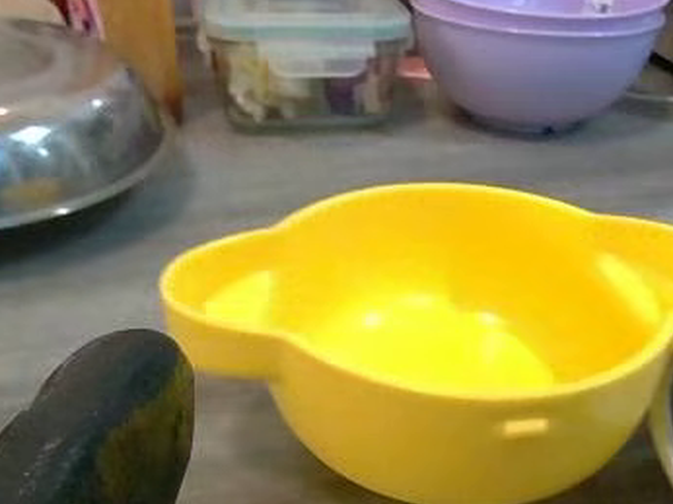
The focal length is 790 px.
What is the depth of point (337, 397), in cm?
16.6
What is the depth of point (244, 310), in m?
0.201
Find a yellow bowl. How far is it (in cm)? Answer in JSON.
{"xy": [463, 343], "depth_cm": 24.5}
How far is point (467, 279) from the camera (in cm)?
24.8
